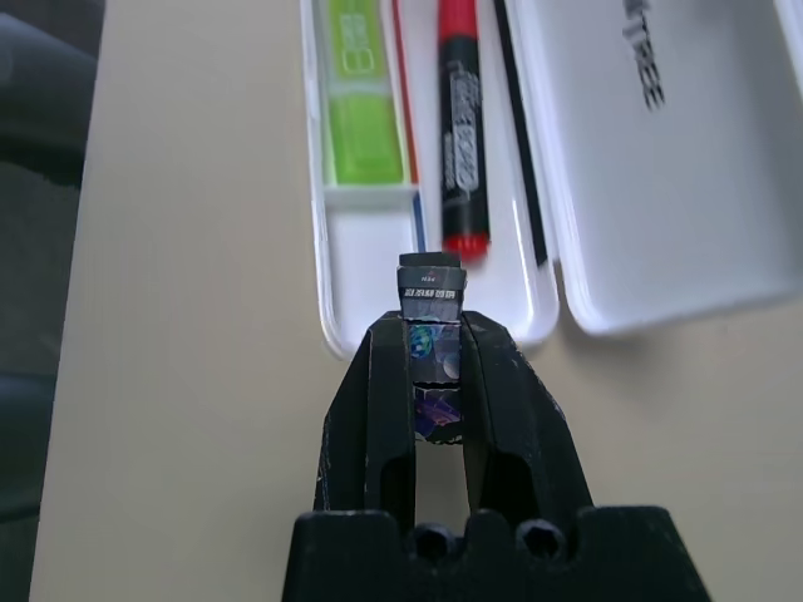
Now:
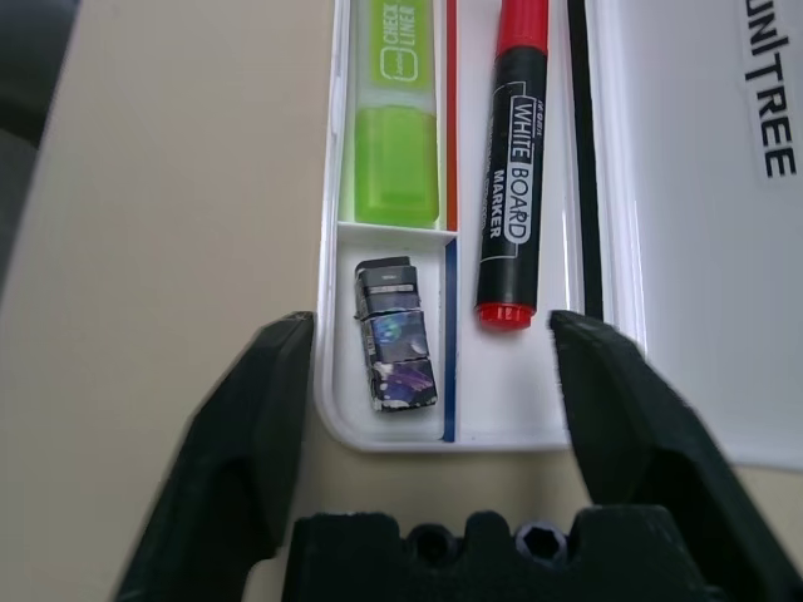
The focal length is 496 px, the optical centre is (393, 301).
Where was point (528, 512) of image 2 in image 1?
hidden
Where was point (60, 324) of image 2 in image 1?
[115, 288]
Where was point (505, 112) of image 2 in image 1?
[447, 88]
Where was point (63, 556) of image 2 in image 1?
[140, 461]
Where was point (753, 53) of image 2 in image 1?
[628, 16]
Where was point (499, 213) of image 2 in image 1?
[452, 168]
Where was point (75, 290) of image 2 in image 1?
[123, 261]
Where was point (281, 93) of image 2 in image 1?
[266, 94]
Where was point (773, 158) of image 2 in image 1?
[649, 94]
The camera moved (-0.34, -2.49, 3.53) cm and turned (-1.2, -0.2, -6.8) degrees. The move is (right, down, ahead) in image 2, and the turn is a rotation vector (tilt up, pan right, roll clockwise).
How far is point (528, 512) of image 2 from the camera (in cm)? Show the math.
Same point in image 1: hidden, so can't triangulate
Depth by eye ≈ 14.9 cm
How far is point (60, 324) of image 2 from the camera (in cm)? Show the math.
Same point in image 1: (115, 288)
Lens distortion: small
Corrected for the turn = (115, 288) rotated by (1.2, 0.2, 6.8) degrees = (121, 245)
Shift in y = 245 − 324 = -79 px
Pixels from centre = 245 − 301 = -56 px
Depth = (focal length × move down − pixels from centre × move ahead) / shift = (496 × (-2.49) − (-56) × 3.53) / (-79) = (-1235.04 − (-197.68)) / (-79) = -1037.36 / (-79) = 13.1 cm
